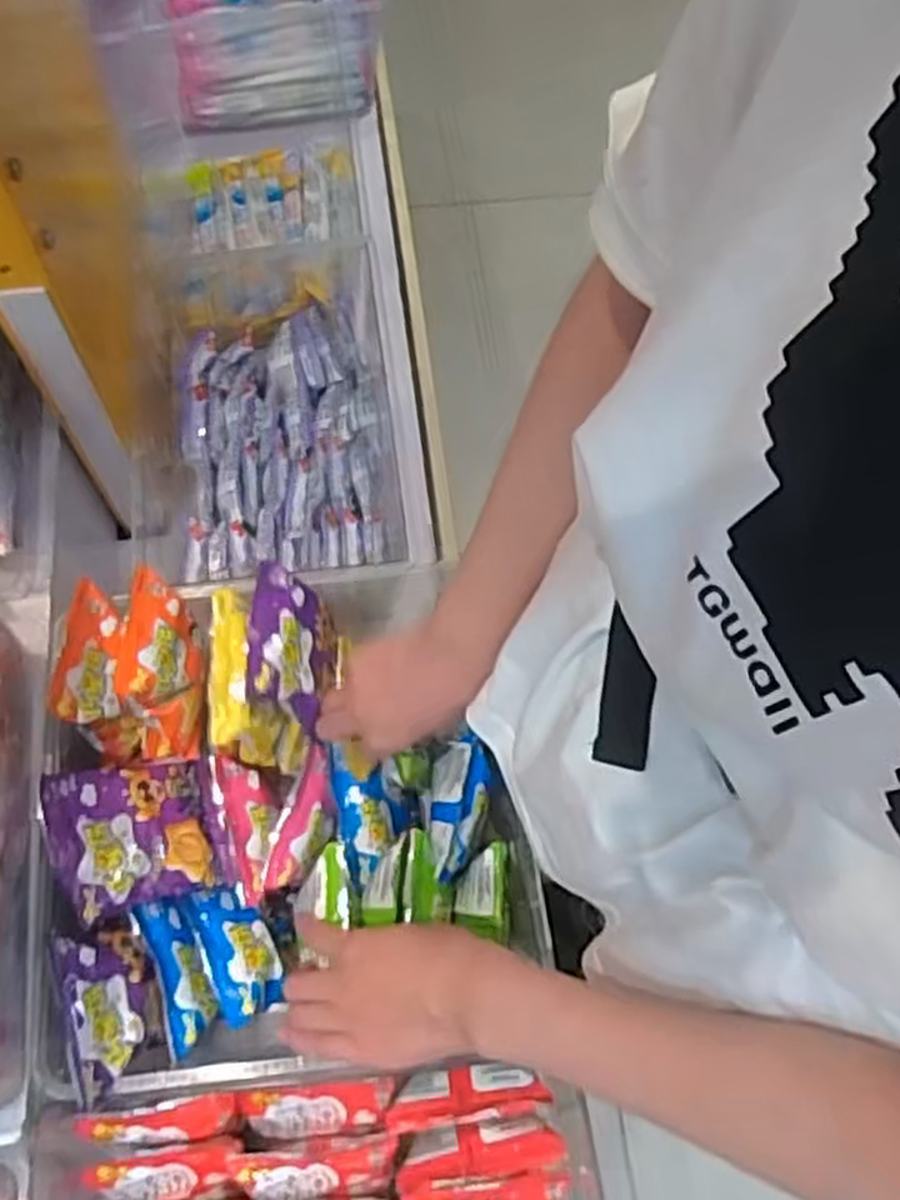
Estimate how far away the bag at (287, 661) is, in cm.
59.4
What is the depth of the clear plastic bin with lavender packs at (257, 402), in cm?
81.2
